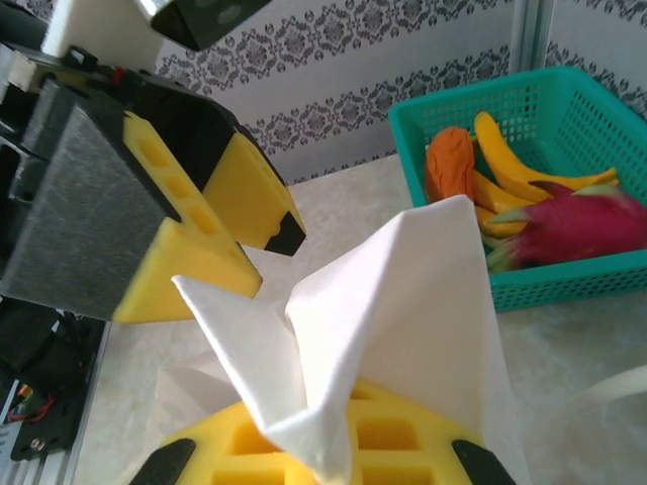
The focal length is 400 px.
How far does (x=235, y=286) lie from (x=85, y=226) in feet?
0.138

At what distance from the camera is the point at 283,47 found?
0.586 metres

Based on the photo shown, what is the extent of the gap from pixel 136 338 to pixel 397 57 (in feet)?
1.865

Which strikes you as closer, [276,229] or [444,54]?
[276,229]

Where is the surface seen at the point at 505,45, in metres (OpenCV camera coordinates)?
(0.298, -0.329, 0.644)

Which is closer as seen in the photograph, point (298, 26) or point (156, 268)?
point (156, 268)

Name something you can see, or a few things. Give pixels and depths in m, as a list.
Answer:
- dragon fruit (576, 227): 0.373 m
- white paper sheet (394, 304): 0.086 m

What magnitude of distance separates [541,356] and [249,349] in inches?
15.93

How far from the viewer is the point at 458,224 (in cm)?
9.2

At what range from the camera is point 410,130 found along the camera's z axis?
578 millimetres

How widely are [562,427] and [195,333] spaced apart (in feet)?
1.355

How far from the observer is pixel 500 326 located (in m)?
0.423

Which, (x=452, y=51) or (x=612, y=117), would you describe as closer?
(x=612, y=117)

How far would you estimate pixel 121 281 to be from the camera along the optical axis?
0.103 m

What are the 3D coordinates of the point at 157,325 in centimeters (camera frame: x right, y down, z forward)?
(-22.5, 10.7, 53.5)

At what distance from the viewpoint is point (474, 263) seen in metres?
0.096

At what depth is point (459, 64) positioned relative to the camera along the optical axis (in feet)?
2.136

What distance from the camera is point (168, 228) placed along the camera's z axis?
3.86 inches
